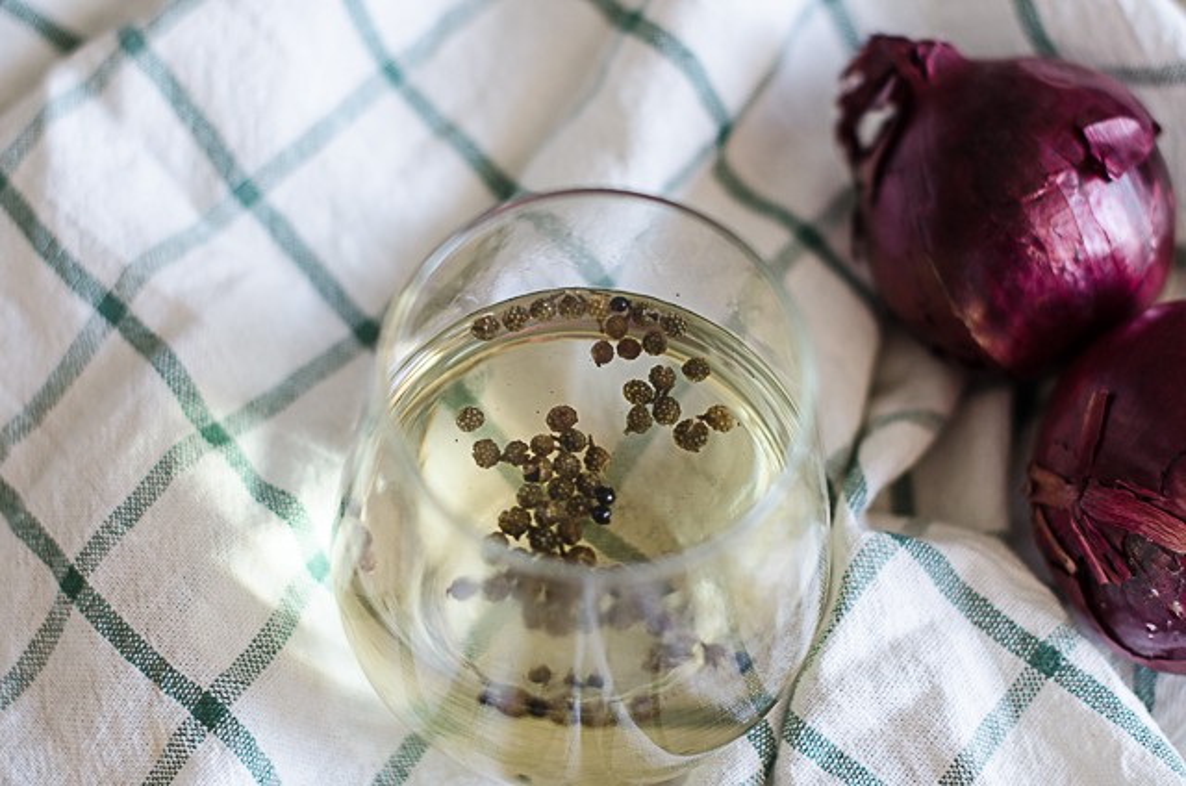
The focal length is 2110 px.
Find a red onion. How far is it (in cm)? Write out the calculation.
Position in the image: (1005, 199)
Edges: (849, 65), (1135, 310)
Size in the image = sqrt((1135 - 849)^2 + (310 - 65)^2) = 377 px
Physical size: about 8.0 cm
Depth = focal length * physical size / size in the image = 2110 * 8.0 / 377 = 44.8 cm
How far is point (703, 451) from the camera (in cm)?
41.0
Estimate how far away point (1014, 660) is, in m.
0.428
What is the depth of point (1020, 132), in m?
0.445
